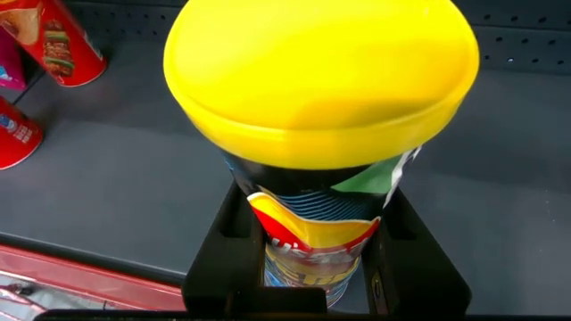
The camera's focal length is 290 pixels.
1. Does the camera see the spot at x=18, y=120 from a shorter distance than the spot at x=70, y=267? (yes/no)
no
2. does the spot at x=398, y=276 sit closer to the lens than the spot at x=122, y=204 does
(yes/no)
yes
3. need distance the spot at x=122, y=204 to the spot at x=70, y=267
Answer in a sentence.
The 3D distance between the spot at x=122, y=204 and the spot at x=70, y=267 comes to 6.0 centimetres.
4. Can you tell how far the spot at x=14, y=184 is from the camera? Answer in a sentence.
The spot at x=14, y=184 has a depth from the camera of 28.2 centimetres.
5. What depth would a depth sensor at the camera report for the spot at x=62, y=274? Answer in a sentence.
The range from the camera to the spot at x=62, y=274 is 24.0 centimetres.
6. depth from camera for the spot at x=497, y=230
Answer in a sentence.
Along the camera's viewing axis, the spot at x=497, y=230 is 24.1 centimetres out.
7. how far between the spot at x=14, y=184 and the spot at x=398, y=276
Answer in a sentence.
distance from the spot at x=14, y=184 to the spot at x=398, y=276 is roughly 35.7 centimetres
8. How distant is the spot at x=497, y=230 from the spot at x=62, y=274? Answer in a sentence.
Measured in 3D, the distance from the spot at x=62, y=274 to the spot at x=497, y=230 is 35.7 centimetres.
